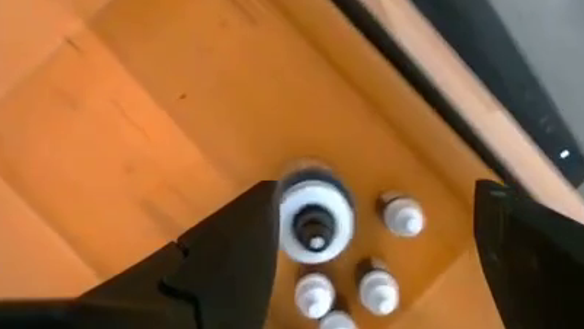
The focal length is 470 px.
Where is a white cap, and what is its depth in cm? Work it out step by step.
Location: (315, 293)
Opposite edges: (314, 274), (314, 318)
Apparent span = 318 - 274 = 44 px
Actual span: about 2.0 cm
Distance from the camera = focal length * actual span / apparent span = 470 * 2.0 / 44 = 21.4 cm
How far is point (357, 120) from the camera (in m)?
0.26
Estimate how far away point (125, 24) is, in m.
0.25
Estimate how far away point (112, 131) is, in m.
0.25
